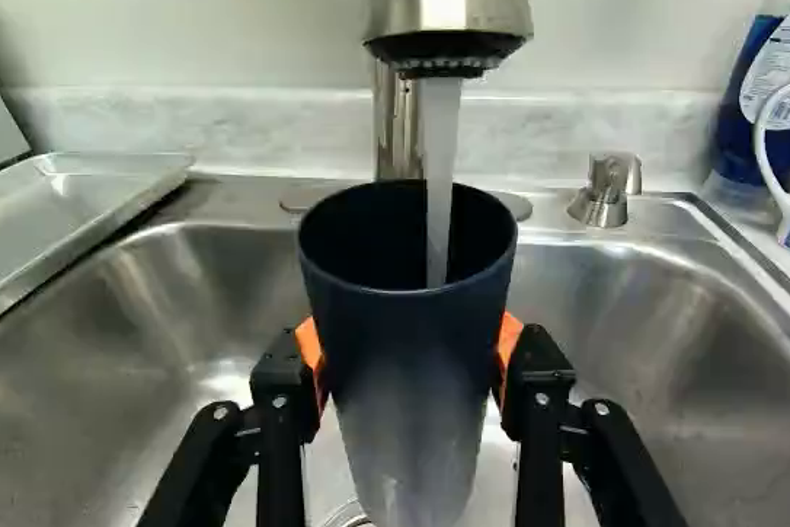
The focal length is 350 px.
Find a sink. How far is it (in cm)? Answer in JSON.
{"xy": [149, 367], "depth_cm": 34.9}
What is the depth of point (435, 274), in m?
0.133
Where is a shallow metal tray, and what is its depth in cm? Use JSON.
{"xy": [61, 220], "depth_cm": 34.7}
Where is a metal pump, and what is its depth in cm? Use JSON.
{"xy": [601, 194], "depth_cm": 32.4}
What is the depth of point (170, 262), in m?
0.347
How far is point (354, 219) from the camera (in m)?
0.134
